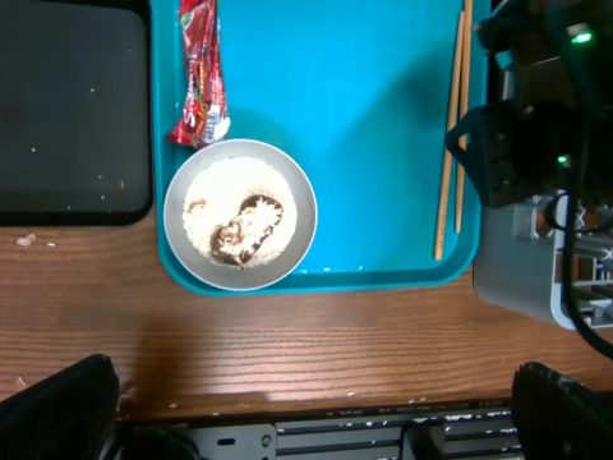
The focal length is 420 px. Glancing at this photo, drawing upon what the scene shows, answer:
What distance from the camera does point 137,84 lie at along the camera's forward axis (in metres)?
0.346

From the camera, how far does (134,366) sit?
36.9 centimetres

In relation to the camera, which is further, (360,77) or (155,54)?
(360,77)

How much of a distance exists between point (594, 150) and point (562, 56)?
55mm

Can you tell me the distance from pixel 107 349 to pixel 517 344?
0.414m

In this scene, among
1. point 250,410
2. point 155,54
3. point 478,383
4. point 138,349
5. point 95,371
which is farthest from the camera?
point 478,383

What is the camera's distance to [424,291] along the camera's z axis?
418 millimetres

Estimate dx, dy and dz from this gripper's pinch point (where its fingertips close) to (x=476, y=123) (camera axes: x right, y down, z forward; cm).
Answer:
(11.3, -10.5, 17.9)

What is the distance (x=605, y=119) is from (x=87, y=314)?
1.284ft

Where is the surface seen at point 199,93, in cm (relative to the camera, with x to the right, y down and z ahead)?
(-8.1, -10.3, 31.6)

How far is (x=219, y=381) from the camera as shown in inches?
15.16

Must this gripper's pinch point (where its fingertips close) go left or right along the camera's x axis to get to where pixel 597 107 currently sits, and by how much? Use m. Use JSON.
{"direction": "right", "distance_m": 0.139}

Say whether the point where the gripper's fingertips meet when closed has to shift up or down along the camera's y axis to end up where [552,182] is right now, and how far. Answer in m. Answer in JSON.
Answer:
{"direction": "up", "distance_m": 0.064}

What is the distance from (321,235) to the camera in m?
0.389

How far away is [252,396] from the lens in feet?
1.289

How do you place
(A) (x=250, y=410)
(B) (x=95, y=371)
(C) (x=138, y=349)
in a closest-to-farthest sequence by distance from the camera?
(B) (x=95, y=371)
(C) (x=138, y=349)
(A) (x=250, y=410)

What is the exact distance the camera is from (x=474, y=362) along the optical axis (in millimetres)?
437

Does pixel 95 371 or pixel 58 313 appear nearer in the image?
pixel 95 371

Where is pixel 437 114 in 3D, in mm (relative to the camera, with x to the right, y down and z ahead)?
(128, -113, 402)

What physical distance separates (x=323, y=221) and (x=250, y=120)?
11.2cm

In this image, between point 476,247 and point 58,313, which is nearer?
point 58,313

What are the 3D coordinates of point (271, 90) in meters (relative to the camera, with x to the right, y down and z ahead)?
(-0.031, -0.124, 0.369)

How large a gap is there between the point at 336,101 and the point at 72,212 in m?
0.247

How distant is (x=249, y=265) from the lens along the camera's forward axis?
0.354 meters

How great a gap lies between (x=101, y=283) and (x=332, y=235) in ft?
0.678

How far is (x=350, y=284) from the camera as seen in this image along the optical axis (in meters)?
0.389

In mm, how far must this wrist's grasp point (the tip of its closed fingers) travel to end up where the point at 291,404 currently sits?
335
